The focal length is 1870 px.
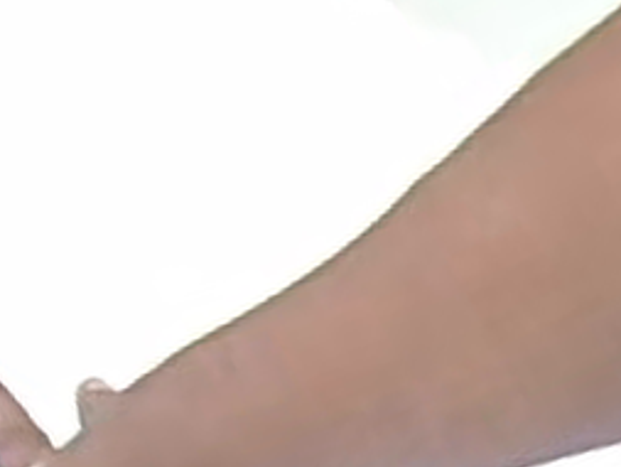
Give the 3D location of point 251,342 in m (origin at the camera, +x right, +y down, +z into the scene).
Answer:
(-0.014, 0.026, 0.447)

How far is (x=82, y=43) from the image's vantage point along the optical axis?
799mm

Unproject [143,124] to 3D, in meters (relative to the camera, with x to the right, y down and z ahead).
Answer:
(-0.074, -0.048, 0.824)

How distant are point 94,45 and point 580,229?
18.01 inches

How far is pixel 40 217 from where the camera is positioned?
2.700 feet

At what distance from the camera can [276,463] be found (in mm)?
443

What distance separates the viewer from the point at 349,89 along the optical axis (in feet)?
2.803

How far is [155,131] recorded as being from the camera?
826 millimetres

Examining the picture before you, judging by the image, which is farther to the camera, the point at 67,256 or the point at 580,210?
the point at 67,256

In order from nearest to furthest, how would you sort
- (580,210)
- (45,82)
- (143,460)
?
(580,210)
(143,460)
(45,82)

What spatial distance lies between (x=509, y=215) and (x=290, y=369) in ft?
0.234

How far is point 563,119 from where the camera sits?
1.247 feet

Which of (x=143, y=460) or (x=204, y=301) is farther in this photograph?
(x=204, y=301)

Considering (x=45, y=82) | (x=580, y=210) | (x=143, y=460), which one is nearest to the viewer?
(x=580, y=210)

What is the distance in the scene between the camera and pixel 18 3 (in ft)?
2.568

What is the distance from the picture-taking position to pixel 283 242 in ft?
2.859

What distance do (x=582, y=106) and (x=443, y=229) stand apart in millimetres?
45

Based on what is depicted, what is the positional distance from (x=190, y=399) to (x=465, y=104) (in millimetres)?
454

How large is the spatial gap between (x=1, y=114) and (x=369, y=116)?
17.4 cm

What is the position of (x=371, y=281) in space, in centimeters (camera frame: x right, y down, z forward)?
(1.4, 1.1, 42.6)

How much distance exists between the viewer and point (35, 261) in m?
0.826
